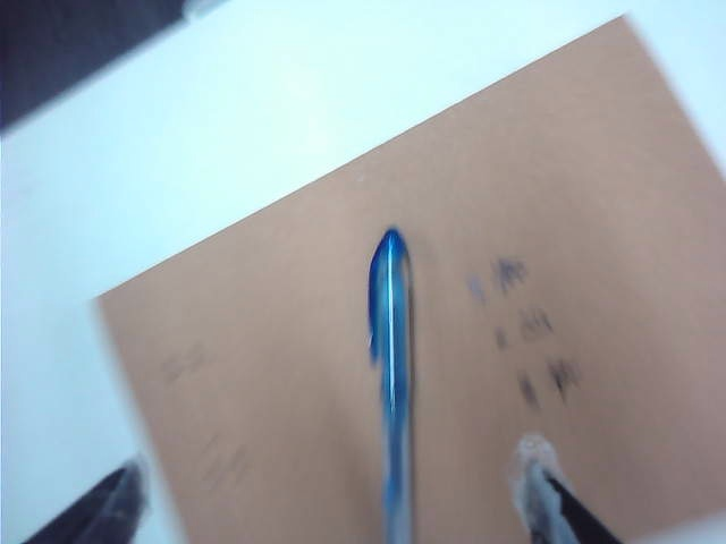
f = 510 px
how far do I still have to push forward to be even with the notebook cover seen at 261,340 0.111 meters
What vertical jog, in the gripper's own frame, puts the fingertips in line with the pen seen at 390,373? 0.055 meters down
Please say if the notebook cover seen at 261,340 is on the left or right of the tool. Left
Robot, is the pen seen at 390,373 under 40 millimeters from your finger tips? No
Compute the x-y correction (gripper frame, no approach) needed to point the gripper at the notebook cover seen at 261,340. 0.040 meters left; 0.060 meters down
